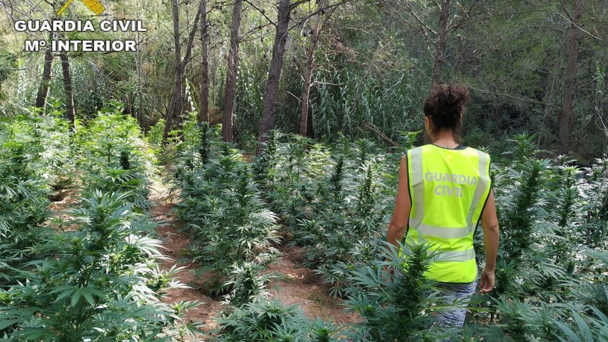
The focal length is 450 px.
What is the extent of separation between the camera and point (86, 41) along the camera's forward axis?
6.23 m

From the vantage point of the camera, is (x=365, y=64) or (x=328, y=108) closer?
(x=365, y=64)

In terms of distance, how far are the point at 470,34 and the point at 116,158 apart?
8.66m

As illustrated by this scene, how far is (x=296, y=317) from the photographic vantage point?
7.46 ft

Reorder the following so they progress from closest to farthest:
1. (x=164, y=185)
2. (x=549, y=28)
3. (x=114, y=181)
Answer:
(x=114, y=181) → (x=164, y=185) → (x=549, y=28)

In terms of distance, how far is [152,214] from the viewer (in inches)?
196

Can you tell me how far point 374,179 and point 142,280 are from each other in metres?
2.58

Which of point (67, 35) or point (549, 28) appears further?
point (549, 28)

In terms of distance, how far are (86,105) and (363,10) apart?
7798 mm

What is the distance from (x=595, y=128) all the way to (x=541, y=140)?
4.13 ft

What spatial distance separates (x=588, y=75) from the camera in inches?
442

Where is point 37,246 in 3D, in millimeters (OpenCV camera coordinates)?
(-1727, 490, 2892)

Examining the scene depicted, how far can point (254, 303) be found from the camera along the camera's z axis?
2.72 m

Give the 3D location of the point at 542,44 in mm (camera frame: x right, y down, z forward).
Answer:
(5291, -2808, 9865)

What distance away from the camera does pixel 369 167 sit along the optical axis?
4.02m

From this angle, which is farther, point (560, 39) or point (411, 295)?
point (560, 39)

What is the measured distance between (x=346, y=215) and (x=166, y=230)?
2.15 metres

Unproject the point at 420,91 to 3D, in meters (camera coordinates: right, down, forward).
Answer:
(2.70, -1.83, 10.29)

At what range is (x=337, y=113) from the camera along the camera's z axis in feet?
31.3

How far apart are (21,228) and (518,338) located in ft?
10.9

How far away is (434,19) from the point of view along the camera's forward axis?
1262 cm

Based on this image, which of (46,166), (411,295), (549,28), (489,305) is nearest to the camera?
(411,295)

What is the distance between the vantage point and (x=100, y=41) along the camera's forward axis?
6427mm
